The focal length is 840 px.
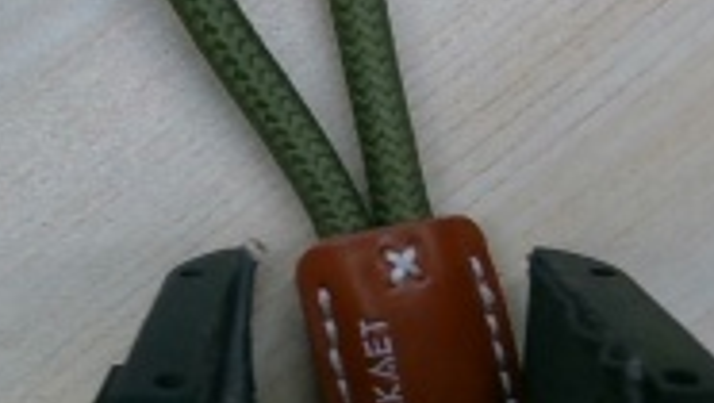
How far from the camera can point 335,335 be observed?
10.5cm

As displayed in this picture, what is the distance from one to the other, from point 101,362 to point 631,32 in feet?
0.281

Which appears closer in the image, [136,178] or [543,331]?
[543,331]

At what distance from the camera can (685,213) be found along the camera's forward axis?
0.118 metres

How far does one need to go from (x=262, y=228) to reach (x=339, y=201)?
1.1 centimetres

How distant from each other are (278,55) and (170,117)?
1.7cm

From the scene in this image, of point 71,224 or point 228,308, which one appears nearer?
point 228,308

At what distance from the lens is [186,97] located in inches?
4.42

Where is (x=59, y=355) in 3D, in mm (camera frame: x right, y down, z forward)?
(-39, 20, 108)

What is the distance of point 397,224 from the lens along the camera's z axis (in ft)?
0.353

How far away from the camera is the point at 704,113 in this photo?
120 mm

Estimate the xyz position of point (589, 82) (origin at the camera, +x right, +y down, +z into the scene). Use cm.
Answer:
(3.2, -1.6, 11.8)

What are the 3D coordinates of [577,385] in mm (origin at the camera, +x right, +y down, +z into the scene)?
(21, 18, 79)

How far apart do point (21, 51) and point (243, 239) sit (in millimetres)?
39

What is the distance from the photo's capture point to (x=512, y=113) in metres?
0.117

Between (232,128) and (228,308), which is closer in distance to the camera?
(228,308)

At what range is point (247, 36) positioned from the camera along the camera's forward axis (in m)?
0.108

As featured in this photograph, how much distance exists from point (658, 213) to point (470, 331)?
3.8cm

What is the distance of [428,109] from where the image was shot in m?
0.116

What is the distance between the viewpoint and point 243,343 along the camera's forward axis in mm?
84
